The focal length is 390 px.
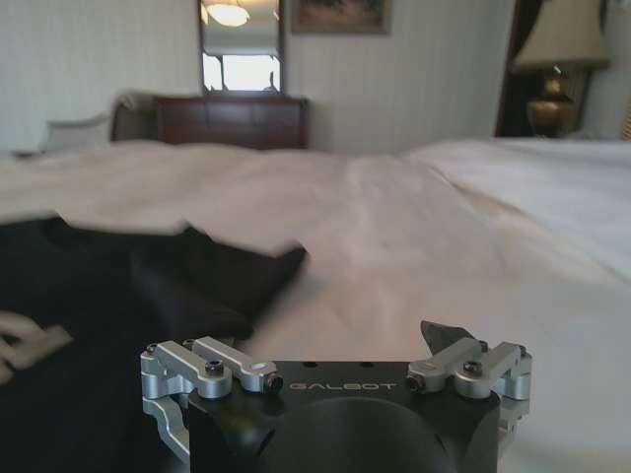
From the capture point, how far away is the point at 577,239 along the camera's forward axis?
1.466 ft

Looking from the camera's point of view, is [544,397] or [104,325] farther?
[104,325]

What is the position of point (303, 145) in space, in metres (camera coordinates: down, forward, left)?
(-0.712, 2.905, 0.052)

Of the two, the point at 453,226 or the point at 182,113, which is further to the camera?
the point at 182,113

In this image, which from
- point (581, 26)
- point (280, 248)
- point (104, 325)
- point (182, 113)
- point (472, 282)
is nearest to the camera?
point (104, 325)

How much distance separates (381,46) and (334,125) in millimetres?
715

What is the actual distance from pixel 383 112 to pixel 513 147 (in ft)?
8.384

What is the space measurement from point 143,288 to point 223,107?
2802mm

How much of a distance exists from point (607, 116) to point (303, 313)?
7.339 ft

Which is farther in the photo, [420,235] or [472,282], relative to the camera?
[420,235]

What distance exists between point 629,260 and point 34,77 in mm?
4269

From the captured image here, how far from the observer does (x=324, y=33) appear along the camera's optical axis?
121.50 inches

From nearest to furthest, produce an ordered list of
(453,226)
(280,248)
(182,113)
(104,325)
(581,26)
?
(104,325)
(280,248)
(453,226)
(581,26)
(182,113)

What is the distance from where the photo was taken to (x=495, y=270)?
0.394 meters

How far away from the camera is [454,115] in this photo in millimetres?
3210

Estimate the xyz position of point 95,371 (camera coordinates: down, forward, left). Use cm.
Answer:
(7.6, 22.2, 12.4)

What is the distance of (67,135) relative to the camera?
3341mm

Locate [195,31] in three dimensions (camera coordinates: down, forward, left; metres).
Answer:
(-1.713, 3.136, 0.934)

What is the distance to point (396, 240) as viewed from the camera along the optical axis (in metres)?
0.456

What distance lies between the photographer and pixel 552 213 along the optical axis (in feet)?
1.635

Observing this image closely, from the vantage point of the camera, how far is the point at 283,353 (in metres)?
0.248

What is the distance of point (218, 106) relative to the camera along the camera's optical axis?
2863 mm

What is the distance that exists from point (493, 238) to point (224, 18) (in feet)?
10.696
